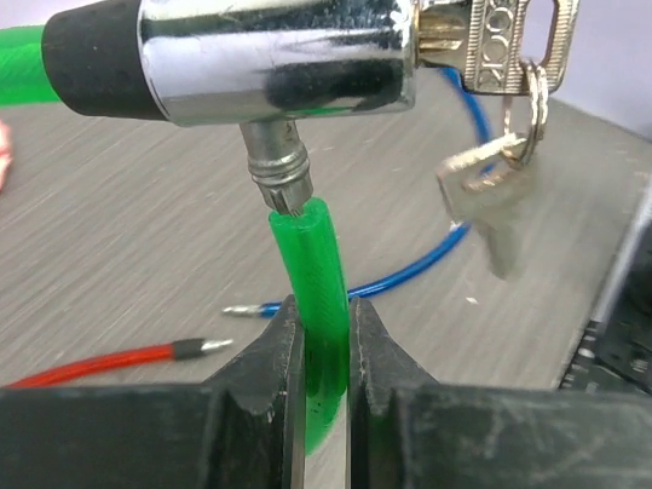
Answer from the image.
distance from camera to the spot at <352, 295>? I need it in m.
0.431 m.

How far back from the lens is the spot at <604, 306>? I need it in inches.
17.6 in.

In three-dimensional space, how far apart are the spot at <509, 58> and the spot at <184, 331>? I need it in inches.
15.0 in.

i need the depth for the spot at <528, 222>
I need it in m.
0.507 m.

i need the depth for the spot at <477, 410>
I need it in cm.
3.4 cm.

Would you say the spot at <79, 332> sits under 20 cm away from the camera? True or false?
False.

